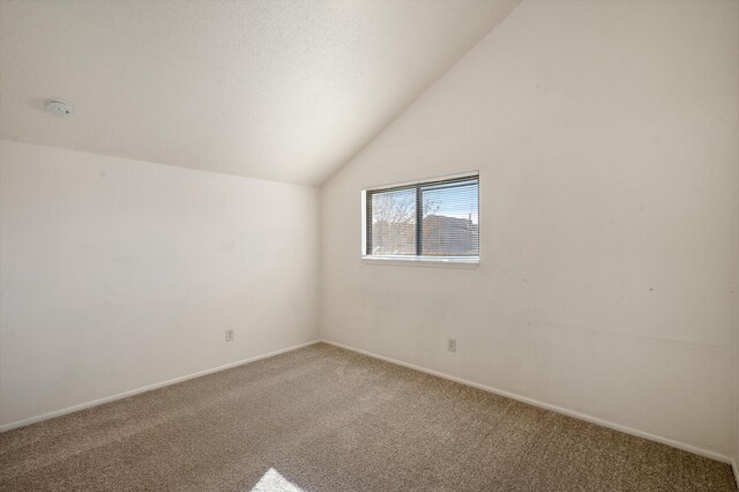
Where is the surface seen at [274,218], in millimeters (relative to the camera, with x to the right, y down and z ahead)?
(-1028, -293, 3836)

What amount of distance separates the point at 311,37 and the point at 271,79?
16.4 inches

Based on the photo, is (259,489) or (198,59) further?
(198,59)

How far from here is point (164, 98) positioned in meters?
2.41

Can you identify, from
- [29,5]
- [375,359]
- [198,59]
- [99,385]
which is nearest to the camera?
[29,5]

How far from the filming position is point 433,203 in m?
3.38

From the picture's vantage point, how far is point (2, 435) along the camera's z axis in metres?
2.24

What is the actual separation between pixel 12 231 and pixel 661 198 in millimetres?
4103

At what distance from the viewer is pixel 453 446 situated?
2.12 meters

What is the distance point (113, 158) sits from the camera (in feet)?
8.97

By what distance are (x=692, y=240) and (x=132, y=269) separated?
3851 mm

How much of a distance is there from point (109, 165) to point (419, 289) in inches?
108

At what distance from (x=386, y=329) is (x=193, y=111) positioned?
8.38 ft

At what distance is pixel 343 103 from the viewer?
3.04 m

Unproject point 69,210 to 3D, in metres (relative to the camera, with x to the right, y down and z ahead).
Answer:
(-2.14, -0.25, 2.54)

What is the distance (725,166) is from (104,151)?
4.01 m

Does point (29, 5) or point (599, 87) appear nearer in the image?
point (29, 5)

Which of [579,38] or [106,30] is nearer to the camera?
[106,30]

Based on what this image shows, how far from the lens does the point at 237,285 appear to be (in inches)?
139

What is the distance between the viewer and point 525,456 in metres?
2.01

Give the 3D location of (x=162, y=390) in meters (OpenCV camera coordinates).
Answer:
(-1.70, 1.19, 2.91)

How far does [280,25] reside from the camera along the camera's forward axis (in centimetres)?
219

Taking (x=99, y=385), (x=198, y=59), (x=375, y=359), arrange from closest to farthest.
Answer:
(x=198, y=59)
(x=99, y=385)
(x=375, y=359)
